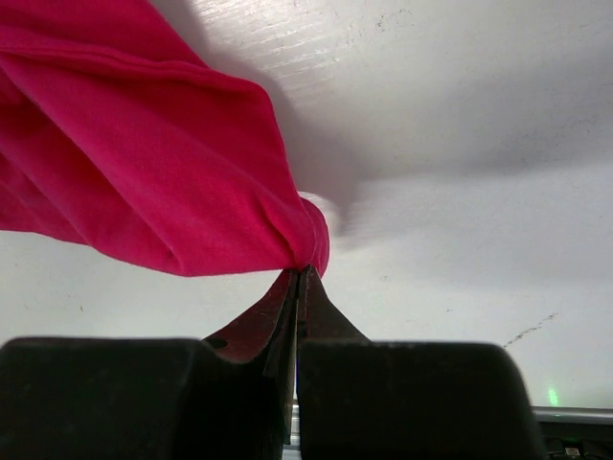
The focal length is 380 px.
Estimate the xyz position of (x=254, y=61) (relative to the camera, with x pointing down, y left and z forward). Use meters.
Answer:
(-0.074, 0.027, 0.167)

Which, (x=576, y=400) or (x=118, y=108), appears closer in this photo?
(x=118, y=108)

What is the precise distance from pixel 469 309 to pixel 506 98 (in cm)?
11.9

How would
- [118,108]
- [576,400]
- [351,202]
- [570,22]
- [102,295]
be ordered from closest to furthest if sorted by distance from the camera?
1. [570,22]
2. [118,108]
3. [351,202]
4. [576,400]
5. [102,295]

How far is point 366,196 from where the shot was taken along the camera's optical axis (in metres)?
0.192

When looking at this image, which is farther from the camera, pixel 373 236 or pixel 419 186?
pixel 373 236

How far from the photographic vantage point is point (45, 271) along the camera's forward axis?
0.925 feet

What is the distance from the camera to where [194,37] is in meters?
0.167

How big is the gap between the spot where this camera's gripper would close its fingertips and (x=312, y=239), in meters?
0.019

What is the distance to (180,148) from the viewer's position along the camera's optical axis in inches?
6.45

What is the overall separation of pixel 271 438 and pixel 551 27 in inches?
6.46

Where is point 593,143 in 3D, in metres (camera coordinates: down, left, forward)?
(-0.036, -0.117, 0.157)

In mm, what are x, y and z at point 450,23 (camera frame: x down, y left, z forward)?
(-79, -53, 144)

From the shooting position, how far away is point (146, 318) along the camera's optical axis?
287 mm

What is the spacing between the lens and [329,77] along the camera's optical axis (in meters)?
0.164

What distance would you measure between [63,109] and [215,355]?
17.6cm

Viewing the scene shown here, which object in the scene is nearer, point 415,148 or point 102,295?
point 415,148

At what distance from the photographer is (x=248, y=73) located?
171mm

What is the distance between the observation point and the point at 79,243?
10.09 inches

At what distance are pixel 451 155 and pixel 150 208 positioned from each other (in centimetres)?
13.9

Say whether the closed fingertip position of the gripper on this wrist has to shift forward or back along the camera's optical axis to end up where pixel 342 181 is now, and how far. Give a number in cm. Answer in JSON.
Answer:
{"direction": "forward", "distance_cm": 4.1}

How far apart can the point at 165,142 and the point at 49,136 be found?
3.19 inches

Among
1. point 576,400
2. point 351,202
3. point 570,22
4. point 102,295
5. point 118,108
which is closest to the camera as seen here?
point 570,22

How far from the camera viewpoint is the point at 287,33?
0.158 m

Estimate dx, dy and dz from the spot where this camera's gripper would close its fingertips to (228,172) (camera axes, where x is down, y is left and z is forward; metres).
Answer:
(-0.042, 0.032, 0.013)

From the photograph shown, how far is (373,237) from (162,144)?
0.374 ft

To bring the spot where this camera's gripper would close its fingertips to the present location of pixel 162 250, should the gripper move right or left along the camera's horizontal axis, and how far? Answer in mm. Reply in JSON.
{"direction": "left", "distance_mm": 73}
